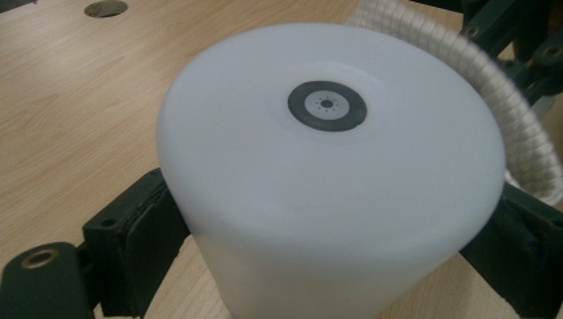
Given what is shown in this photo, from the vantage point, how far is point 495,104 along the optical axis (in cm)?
10.6

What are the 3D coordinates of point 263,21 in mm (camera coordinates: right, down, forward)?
(-22, -165, 344)

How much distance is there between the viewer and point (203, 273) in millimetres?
161

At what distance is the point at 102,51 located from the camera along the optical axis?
29.3cm

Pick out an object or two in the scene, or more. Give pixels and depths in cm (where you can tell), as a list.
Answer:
- cylinder (332, 174): 5.7 cm
- dark ring (325, 108)
- cloth (505, 126)

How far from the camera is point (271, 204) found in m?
0.05

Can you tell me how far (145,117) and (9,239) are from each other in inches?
4.57

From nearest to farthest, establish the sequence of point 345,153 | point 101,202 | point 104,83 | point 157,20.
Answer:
point 345,153, point 101,202, point 104,83, point 157,20

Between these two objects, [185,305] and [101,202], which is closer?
[185,305]

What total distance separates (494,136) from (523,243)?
24 millimetres

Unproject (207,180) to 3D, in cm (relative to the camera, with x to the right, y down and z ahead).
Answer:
(-1.4, 0.4, 5.6)

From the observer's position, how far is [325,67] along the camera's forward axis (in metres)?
0.08

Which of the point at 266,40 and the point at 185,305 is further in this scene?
the point at 185,305

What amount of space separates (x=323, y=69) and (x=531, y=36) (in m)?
0.12

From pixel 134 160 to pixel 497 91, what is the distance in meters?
0.21

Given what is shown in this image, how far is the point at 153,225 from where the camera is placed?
73 millimetres

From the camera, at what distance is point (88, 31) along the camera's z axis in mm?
316

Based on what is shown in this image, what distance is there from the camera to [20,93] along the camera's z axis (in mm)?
247
